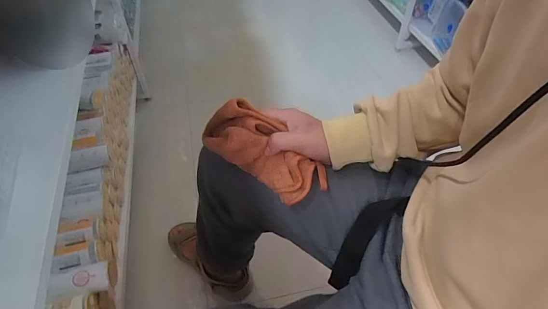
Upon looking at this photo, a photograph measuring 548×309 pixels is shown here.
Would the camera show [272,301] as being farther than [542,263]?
Yes

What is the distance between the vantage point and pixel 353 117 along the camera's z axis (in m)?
0.445

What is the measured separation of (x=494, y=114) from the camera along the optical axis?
280 millimetres

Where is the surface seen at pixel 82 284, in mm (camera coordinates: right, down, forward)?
(-313, 212, 567)

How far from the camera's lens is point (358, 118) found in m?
0.443

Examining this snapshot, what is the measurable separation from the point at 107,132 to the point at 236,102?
54.6 cm

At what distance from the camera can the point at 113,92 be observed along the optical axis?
0.959m

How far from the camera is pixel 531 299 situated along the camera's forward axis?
22.2cm

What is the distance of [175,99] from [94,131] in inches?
22.69

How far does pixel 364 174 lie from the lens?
48.1 cm

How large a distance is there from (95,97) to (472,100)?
0.791m

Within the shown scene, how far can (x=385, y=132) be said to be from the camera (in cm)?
41.5

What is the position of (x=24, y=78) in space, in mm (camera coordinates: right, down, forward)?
(-495, -151, 688)

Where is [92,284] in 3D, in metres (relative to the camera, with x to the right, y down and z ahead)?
(-0.299, 0.214, 0.572)

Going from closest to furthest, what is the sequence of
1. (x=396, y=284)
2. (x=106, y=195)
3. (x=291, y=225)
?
(x=396, y=284) < (x=291, y=225) < (x=106, y=195)

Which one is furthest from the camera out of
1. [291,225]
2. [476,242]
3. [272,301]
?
[272,301]

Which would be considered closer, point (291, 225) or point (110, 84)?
point (291, 225)

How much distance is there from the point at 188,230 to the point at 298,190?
1.768 feet

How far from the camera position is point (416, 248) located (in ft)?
1.178

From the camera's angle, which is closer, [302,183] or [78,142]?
[302,183]

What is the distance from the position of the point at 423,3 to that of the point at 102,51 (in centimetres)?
122.7

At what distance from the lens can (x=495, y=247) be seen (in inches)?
9.75

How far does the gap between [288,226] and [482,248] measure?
0.280 meters
